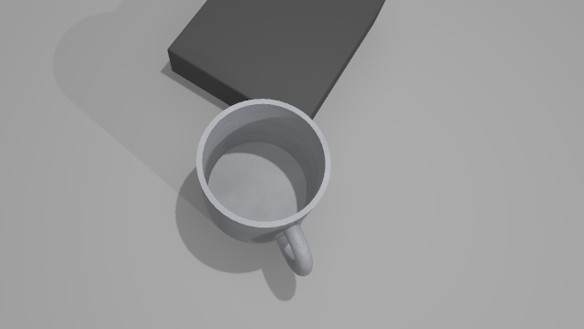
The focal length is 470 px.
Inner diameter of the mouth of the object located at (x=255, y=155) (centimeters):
6.9
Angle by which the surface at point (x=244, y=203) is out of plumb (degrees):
90
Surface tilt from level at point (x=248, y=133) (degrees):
89
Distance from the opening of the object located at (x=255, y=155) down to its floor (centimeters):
6.4
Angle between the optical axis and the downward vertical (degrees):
19
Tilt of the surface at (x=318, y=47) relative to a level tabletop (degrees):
0
